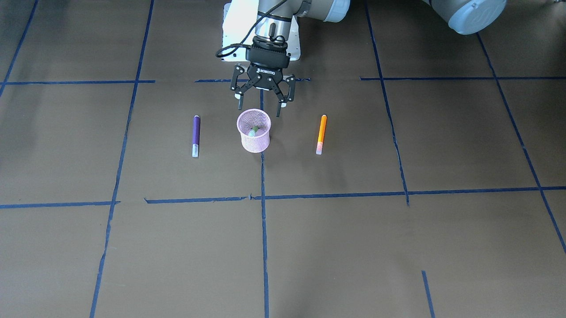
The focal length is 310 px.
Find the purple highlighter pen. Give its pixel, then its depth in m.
(196, 130), 0.902 m
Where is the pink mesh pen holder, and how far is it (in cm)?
(254, 124), 90.6 cm
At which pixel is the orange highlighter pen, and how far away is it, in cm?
(323, 125), 92.7 cm
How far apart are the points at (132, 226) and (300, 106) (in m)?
0.587
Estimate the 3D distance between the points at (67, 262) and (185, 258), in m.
0.285
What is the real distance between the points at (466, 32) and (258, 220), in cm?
71.1
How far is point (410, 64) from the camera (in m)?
1.056
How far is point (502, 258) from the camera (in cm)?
79.2
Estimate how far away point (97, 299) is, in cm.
72.0
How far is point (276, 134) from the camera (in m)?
0.914
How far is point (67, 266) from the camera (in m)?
0.744
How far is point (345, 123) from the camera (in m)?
0.945
